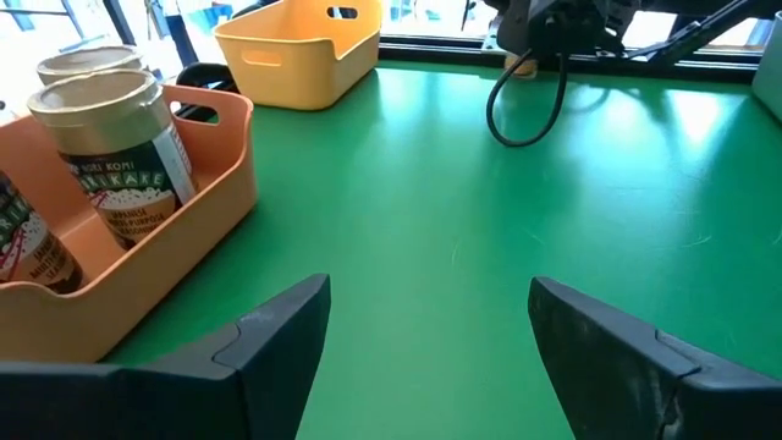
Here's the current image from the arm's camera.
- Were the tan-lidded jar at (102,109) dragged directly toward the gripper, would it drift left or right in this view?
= right
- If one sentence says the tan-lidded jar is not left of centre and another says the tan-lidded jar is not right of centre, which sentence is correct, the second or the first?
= the second
